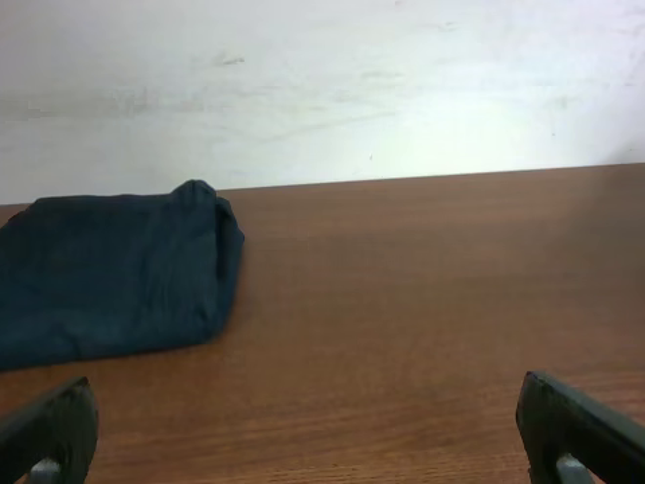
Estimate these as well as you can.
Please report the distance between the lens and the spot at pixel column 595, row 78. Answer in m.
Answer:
Approx. 0.592m.
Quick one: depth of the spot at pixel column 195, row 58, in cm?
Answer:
Approx. 52.4cm.
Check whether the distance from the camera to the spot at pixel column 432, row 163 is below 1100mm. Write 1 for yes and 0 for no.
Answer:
1
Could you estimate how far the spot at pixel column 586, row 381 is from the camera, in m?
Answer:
Approx. 0.311m.
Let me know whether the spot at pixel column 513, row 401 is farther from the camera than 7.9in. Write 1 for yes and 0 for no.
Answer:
1
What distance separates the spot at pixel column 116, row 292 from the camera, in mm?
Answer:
Approx. 351mm.
